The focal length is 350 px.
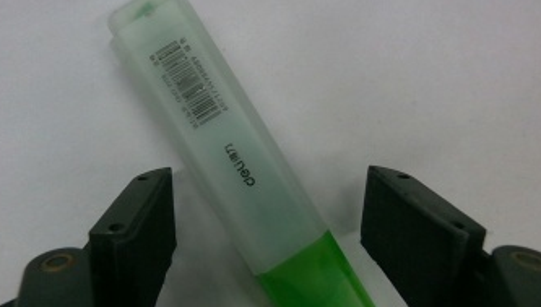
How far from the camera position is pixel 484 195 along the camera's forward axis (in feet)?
0.397

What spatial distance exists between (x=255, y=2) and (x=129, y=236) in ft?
0.277

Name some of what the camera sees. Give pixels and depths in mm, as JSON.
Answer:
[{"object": "green highlighter", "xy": [255, 185], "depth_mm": 95}]

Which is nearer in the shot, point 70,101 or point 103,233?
point 103,233

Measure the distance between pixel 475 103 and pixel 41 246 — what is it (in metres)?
0.145

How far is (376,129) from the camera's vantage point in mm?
117

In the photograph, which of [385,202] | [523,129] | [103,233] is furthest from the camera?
[523,129]

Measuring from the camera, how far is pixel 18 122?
0.101 metres

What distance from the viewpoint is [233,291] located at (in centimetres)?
10.7

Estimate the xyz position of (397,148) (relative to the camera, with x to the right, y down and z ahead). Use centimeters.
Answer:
(4.1, -0.1, 11.8)

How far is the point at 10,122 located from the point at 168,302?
0.240ft

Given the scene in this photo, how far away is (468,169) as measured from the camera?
0.121 meters

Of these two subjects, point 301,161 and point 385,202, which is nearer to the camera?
point 385,202

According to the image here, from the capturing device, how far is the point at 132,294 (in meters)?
0.063

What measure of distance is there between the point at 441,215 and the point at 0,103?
0.121 m

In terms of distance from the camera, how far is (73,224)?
10.1cm

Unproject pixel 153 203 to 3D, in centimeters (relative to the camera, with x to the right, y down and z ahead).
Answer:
(-2.6, 1.1, 7.6)

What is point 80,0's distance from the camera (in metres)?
0.107
